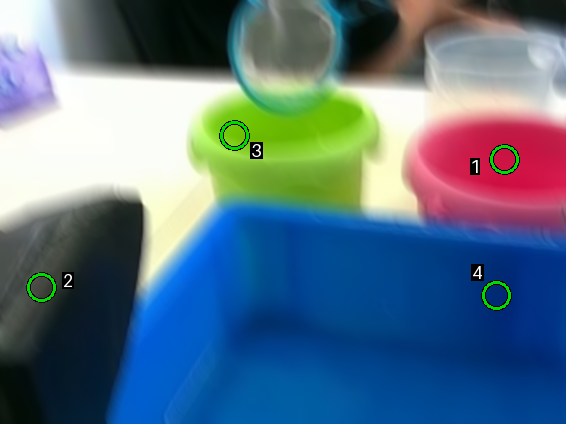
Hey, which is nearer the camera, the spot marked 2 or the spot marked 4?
The spot marked 2
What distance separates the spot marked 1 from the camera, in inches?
Approximately 15.3 in
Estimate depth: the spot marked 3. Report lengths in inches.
Approximately 16.7 in
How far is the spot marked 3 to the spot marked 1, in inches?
Approximately 6.7 in
